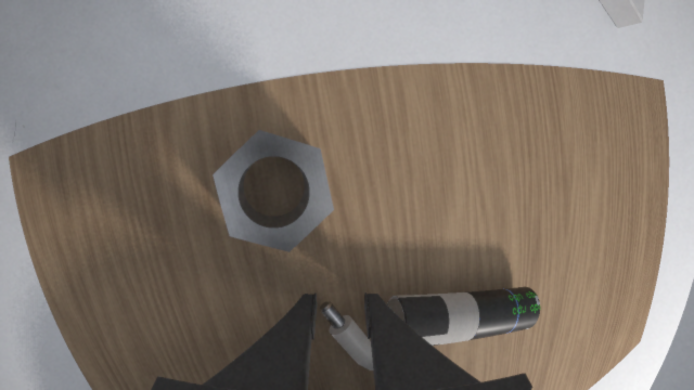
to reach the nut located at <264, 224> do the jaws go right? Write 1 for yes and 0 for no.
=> 0
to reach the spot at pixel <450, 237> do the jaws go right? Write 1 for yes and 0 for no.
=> 1
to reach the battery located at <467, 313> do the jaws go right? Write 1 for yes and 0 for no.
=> 1
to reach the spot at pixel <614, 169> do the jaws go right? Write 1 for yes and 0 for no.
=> 1
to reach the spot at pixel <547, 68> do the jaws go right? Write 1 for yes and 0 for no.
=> 1
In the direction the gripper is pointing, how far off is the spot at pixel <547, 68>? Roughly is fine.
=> That'd be 5 centimetres.
